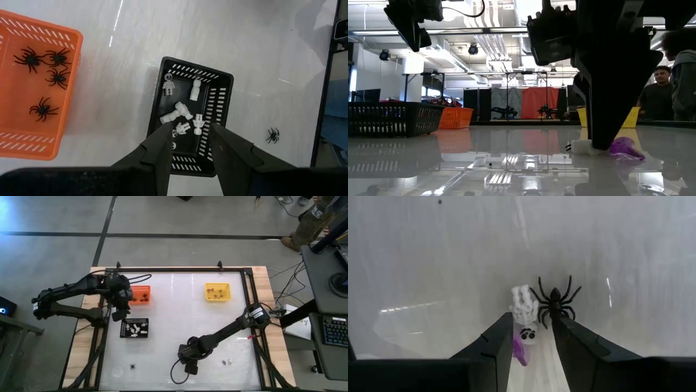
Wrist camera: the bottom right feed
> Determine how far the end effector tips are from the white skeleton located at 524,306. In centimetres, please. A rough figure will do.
approx. 2cm
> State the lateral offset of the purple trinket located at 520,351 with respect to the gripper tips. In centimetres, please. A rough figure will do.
1cm left
